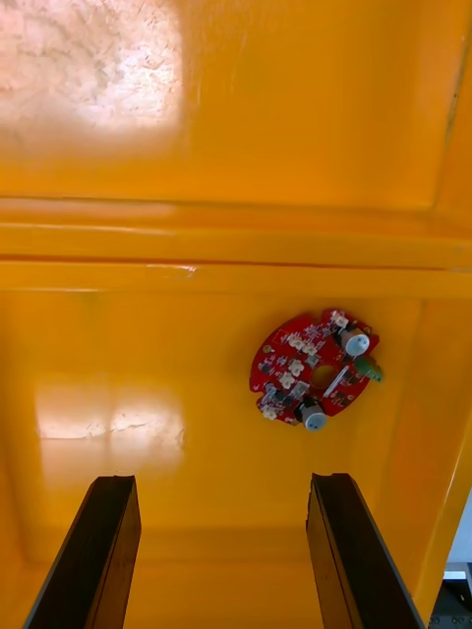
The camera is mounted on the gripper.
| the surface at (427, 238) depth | 18.2 centimeters |
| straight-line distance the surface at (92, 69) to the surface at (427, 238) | 19.5 centimeters |
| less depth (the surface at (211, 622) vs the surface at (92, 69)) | The surface at (92, 69) |
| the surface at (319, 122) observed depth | 22.1 centimeters |
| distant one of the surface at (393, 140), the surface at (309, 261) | The surface at (393, 140) |
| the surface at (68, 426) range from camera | 28.5 centimeters |
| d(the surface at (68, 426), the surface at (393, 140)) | 29.2 centimeters |
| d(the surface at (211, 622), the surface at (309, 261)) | 30.1 centimeters |
